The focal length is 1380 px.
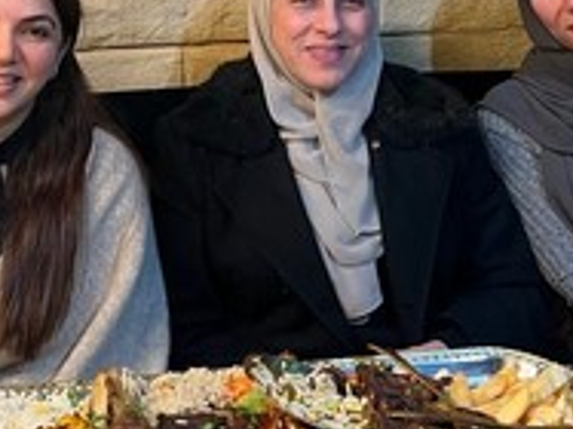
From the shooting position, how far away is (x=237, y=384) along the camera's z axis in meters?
1.69

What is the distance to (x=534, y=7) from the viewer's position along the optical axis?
2887 millimetres

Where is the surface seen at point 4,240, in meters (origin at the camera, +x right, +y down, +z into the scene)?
(-0.46, 0.04, 2.24)

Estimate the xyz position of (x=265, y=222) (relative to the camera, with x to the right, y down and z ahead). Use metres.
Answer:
(-0.04, 0.01, 2.65)

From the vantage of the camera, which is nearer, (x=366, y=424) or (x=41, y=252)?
(x=366, y=424)

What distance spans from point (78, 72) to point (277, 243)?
521mm

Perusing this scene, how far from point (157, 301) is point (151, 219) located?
0.17 m

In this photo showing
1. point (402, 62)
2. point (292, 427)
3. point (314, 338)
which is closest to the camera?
point (292, 427)

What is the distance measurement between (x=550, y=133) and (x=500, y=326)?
0.43m

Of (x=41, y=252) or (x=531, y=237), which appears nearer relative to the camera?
(x=41, y=252)

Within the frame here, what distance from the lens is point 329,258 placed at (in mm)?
2677

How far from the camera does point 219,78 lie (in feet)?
9.02

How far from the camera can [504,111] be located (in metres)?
2.87

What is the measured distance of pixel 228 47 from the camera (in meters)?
3.09

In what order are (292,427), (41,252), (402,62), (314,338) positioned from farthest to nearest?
1. (402,62)
2. (314,338)
3. (41,252)
4. (292,427)

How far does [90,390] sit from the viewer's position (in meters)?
1.67

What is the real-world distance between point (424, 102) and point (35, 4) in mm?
881

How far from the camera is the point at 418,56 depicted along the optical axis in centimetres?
319

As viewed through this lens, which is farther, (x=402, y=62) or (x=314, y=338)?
(x=402, y=62)

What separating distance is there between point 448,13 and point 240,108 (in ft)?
2.32

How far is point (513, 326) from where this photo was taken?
269 centimetres

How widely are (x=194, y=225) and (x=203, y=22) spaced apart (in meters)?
0.59

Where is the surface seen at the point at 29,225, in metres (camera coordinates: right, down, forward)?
(-0.42, 0.02, 2.24)
